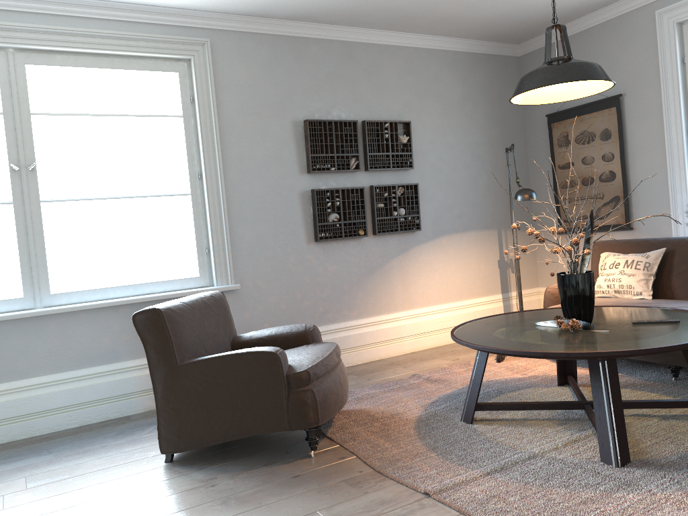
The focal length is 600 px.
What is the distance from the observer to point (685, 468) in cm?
235

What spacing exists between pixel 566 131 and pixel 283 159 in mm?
2659

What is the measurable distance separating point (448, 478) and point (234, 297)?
7.76ft

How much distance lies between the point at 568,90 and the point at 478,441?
1882 millimetres

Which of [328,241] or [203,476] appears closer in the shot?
[203,476]

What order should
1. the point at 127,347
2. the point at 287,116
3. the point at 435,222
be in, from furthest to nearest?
the point at 435,222 > the point at 287,116 > the point at 127,347

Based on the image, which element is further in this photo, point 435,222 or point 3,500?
point 435,222

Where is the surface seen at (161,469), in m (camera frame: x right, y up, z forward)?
(-0.90, -1.06, 2.92)

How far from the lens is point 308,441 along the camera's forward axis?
9.48 ft

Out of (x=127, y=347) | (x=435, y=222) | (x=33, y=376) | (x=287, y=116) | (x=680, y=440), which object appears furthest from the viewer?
(x=435, y=222)

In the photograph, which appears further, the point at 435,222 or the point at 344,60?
the point at 435,222

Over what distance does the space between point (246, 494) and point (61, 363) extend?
1.92 m

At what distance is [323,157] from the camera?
474 centimetres

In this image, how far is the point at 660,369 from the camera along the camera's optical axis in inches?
151

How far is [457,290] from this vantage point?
545 centimetres

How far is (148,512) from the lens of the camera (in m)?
2.45

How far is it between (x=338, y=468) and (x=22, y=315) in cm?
224

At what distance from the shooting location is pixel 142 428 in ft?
11.9

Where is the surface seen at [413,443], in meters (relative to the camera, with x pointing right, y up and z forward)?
(0.34, -0.93, 2.92)

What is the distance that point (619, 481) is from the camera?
90.6 inches

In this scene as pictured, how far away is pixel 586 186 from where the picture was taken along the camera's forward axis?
17.4 feet

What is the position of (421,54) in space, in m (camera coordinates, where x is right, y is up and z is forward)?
(0.69, 1.78, 5.29)

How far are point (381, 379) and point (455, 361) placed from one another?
0.71m
